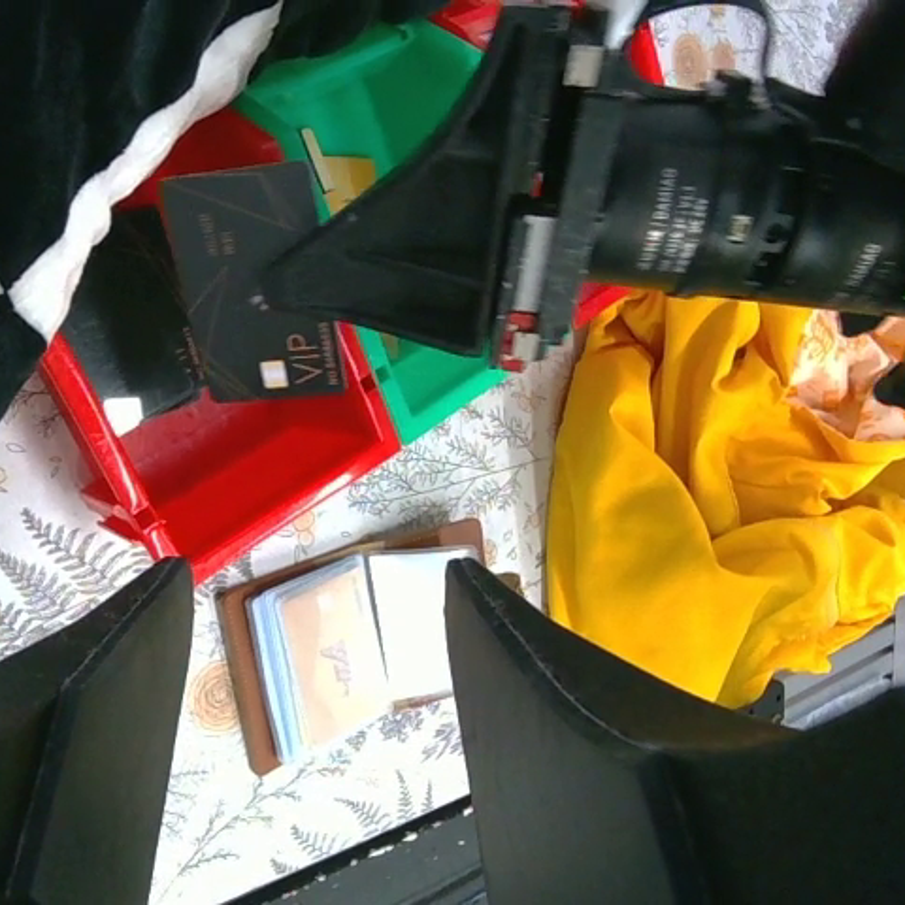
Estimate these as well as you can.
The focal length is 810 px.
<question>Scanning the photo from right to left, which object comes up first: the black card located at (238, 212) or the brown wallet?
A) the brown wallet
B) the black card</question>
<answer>A) the brown wallet</answer>
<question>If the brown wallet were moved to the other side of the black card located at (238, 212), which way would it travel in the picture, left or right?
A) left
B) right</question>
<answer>A) left</answer>
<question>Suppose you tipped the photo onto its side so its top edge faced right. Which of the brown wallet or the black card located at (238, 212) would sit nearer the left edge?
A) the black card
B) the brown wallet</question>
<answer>B) the brown wallet</answer>
